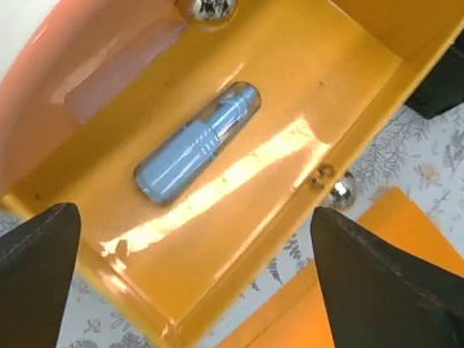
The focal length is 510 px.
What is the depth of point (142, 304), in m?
0.26
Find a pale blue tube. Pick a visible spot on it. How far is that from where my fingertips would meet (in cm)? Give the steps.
Where the fingertips would meet: at (194, 218), depth ≈ 14.9 cm
Pale blue tube: at (178, 161), depth ≈ 26.6 cm
Ahead = object depth - fingertip depth = 26.6 - 14.9 = 11.7 cm
Right of the fingertips ≈ -0.9 cm
Down from the fingertips ≈ -1.5 cm
Distance = √(ahead² + right² + down²) = √(11.7² + (-0.9)² + (-1.5)²) = 11.8 cm
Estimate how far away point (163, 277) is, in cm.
26.8
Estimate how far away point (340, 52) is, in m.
0.30
